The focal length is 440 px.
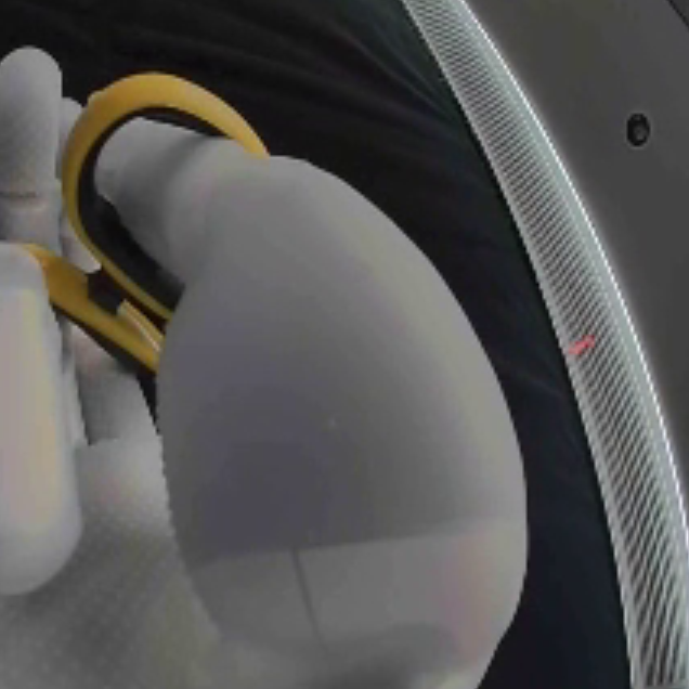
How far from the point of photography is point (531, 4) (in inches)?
53.65

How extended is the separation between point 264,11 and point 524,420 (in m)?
1.174

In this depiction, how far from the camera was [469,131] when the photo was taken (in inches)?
63.75

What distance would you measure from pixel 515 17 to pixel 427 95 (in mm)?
409

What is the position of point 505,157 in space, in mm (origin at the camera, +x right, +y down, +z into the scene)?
(605, -494, 1534)

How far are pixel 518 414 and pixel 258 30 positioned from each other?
107.9 centimetres

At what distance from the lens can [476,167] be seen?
153.9cm

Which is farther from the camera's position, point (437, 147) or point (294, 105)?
point (437, 147)

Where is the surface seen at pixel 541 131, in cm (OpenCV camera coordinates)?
(70.7, -52.5, 142.2)

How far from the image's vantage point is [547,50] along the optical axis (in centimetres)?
135.7

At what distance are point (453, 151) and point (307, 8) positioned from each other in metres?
0.629

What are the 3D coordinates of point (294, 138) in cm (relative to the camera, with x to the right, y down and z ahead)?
(-10.6, -39.0, 100.1)

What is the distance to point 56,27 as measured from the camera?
0.661 meters

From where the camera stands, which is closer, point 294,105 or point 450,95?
point 294,105

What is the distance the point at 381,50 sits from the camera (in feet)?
4.782

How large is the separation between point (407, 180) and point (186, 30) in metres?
0.690

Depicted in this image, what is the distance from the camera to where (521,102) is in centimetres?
145.8

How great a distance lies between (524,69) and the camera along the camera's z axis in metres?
1.431

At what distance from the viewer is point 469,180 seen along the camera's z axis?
1474 mm

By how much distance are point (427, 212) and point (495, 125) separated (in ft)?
1.809
